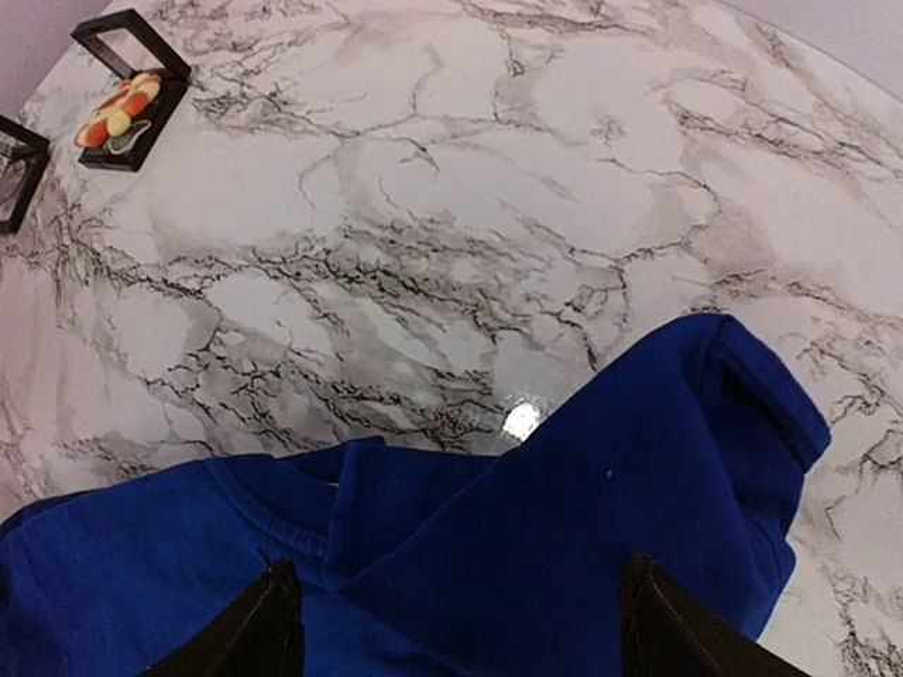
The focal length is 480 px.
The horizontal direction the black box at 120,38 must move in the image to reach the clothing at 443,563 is right.
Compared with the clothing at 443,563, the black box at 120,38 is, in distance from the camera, farther.
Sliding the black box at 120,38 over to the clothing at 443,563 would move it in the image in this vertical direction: down.
